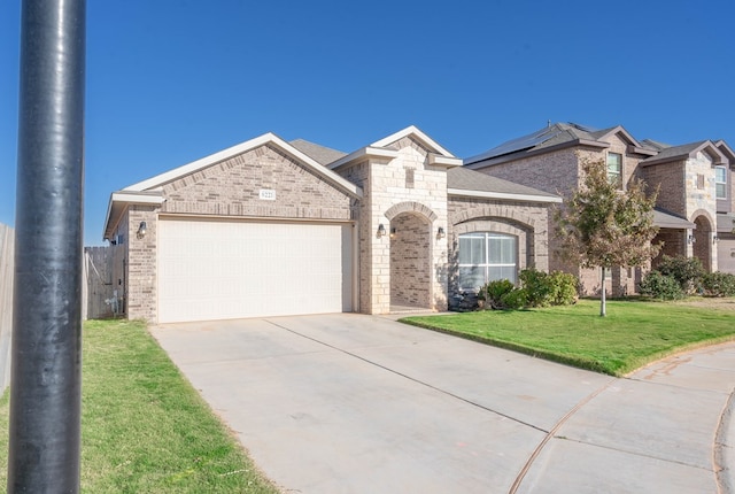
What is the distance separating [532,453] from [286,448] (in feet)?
7.28

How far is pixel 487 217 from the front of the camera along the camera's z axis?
1652 centimetres

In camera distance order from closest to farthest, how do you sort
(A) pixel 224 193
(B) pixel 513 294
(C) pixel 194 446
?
(C) pixel 194 446 < (A) pixel 224 193 < (B) pixel 513 294

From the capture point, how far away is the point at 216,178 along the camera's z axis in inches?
488

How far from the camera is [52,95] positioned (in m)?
1.85

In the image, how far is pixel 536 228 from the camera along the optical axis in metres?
17.3

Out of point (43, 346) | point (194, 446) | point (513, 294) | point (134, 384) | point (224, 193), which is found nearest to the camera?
point (43, 346)

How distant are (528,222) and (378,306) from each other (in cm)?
664

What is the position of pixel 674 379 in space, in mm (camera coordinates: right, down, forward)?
(4502, 1944, 7242)

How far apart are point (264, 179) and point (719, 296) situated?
62.2ft

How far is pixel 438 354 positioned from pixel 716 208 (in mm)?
21902

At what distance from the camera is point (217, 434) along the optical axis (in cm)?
462

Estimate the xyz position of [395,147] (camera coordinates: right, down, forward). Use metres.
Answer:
(0.81, -2.84, 14.15)

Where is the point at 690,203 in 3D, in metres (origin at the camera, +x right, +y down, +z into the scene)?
(14.54, -1.94, 22.22)

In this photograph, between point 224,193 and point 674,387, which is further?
point 224,193

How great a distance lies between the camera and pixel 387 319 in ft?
42.8

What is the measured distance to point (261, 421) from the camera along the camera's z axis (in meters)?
5.20

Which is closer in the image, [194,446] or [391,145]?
[194,446]

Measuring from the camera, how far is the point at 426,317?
1288cm

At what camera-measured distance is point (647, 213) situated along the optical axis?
511 inches

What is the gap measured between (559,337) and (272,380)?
20.1 ft

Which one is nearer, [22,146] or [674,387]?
[22,146]

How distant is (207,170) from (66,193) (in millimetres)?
10966
